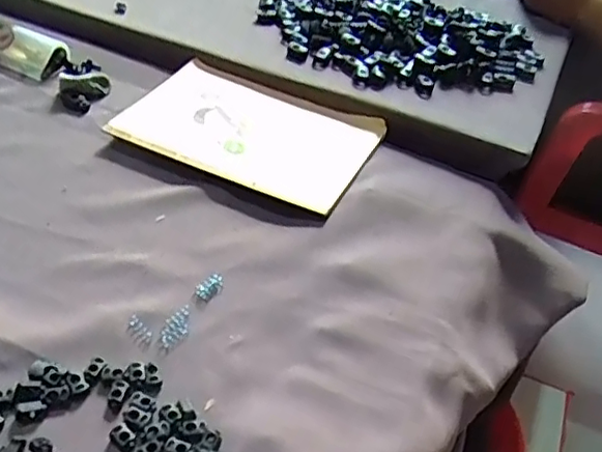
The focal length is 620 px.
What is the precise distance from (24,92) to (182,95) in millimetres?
148

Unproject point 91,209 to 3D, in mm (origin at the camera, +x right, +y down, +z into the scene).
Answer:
(-160, -12, 480)

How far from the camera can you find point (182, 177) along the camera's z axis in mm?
514

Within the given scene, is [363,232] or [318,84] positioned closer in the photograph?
[363,232]

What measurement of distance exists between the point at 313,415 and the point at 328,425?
0.011 metres

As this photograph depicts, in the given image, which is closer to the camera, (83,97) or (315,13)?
(83,97)

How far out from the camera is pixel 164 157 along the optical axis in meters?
0.520

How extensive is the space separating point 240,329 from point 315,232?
10.1 cm

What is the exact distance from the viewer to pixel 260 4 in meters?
0.724

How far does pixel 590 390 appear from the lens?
101.9 cm

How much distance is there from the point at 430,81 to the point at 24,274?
1.322 feet

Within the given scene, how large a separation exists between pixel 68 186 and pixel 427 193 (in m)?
0.292

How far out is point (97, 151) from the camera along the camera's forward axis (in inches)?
20.92

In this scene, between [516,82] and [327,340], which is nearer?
[327,340]

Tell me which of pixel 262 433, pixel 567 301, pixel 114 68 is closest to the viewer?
pixel 262 433

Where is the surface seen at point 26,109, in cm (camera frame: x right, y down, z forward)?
(-24.8, -10.5, 56.7)

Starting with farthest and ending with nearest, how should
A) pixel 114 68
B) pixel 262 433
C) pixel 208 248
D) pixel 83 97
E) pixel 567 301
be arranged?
pixel 114 68, pixel 83 97, pixel 567 301, pixel 208 248, pixel 262 433

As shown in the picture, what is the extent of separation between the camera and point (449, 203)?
0.515m

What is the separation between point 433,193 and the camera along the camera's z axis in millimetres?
525

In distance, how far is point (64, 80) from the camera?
1.885 ft

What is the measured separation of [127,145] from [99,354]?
0.698ft

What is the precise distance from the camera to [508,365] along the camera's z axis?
1.569 feet

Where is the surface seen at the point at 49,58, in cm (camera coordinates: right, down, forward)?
(-24.4, -16.2, 60.9)
